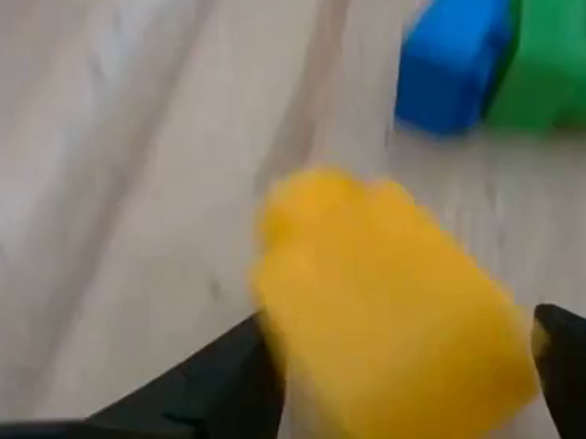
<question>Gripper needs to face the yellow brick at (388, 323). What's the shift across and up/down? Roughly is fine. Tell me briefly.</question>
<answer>Jog 1 centimetre left and 1 centimetre up.</answer>
